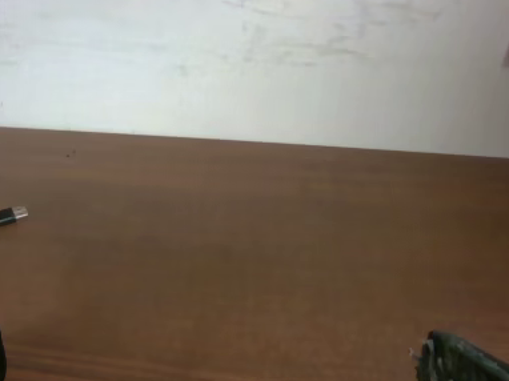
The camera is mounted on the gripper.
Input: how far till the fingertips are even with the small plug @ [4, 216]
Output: 304 mm.
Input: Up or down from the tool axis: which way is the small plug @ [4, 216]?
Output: Down.
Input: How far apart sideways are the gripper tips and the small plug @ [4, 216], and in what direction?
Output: Left: 212 mm.
